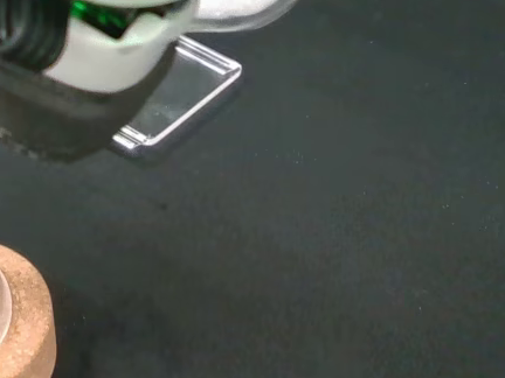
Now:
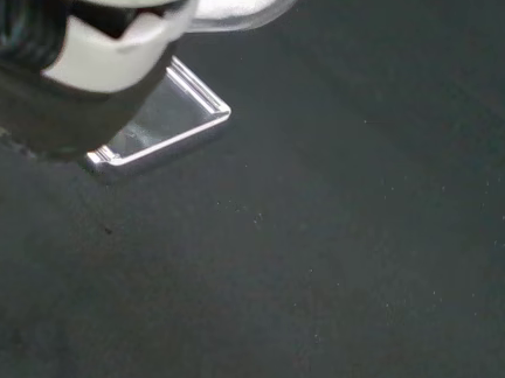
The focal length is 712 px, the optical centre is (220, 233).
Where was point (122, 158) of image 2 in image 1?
[154, 137]
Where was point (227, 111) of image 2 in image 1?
[238, 68]
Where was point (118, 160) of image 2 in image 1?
[151, 140]
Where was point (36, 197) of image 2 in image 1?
[87, 194]
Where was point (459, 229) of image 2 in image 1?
[493, 117]
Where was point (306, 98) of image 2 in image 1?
[308, 36]
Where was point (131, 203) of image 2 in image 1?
[175, 176]
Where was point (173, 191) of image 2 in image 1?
[211, 155]
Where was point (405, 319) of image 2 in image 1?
[467, 213]
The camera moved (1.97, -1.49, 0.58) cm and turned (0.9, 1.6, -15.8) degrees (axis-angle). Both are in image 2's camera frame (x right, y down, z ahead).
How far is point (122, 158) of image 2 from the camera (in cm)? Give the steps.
Match in image 1: (154, 137)
Lens distortion: small
Without the rotation = (154, 137) rotated by (-0.9, -1.6, 15.8) degrees = (161, 131)
Disparity in x = 161 − 122 = 39 px
Pixels from centre = 161 − 220 = -59 px
Depth = (focal length × move right − pixels from centre × move ahead) / disparity = (712 × 1.97 − (-59) × 0.58) / 39 = (1402.64 − (-34.22)) / 39 = 1436.86 / 39 = 36.8 cm
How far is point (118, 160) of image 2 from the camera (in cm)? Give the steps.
Match in image 1: (151, 140)
Lens distortion: small
Without the rotation = (151, 140) rotated by (-0.9, -1.6, 15.8) degrees = (158, 133)
Disparity in x = 158 − 118 = 40 px
Pixels from centre = 158 − 220 = -62 px
Depth = (focal length × move right − pixels from centre × move ahead) / disparity = (712 × 1.97 − (-62) × 0.58) / 40 = (1402.64 − (-35.96)) / 40 = 1438.6 / 40 = 36.0 cm
